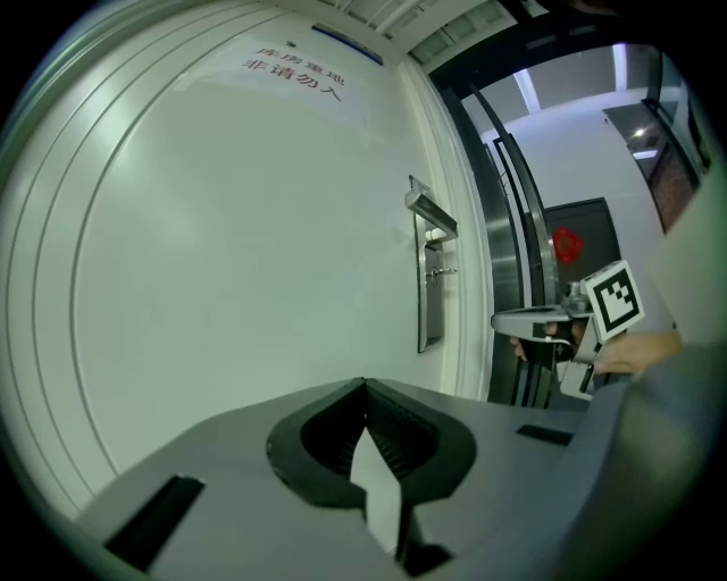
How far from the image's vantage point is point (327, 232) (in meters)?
0.193

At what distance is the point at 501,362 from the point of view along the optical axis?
1.484 feet

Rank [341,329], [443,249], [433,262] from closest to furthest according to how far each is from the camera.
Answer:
[341,329] < [433,262] < [443,249]

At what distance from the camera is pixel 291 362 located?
15.7 centimetres

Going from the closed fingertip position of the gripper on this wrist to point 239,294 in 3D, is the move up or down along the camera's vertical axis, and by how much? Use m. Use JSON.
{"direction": "up", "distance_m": 0.050}

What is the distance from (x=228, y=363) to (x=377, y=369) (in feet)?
0.572

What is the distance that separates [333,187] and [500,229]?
1.951 ft

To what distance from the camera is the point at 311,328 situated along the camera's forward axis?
173mm

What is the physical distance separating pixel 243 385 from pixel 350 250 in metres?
0.187

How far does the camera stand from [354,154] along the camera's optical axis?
0.744 ft

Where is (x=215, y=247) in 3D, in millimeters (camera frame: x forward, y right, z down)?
(124, -137, -39)

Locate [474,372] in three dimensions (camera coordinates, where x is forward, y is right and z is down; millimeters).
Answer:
(321, 240, 182)

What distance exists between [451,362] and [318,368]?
270 millimetres

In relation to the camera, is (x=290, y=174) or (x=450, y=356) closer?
(x=290, y=174)

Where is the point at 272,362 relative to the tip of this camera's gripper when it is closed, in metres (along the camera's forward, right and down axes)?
(0.036, -0.099, 0.016)

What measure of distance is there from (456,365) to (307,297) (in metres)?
0.313

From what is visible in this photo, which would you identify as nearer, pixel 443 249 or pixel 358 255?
pixel 358 255

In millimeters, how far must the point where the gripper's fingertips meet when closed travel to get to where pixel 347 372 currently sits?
99

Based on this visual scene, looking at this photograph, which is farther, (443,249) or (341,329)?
(443,249)

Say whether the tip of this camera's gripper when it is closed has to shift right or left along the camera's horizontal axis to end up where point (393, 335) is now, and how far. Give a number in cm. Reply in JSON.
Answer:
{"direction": "right", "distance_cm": 3.2}

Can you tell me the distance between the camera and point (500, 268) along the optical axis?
1.606 ft

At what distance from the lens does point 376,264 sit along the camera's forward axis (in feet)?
0.763

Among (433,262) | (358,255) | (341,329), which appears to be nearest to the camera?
(341,329)

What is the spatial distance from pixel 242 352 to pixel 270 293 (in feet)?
0.202

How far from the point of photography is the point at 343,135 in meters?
0.217

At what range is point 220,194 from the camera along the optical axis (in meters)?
0.125

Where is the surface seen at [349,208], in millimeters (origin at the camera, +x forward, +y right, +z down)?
(213, -22, -110)
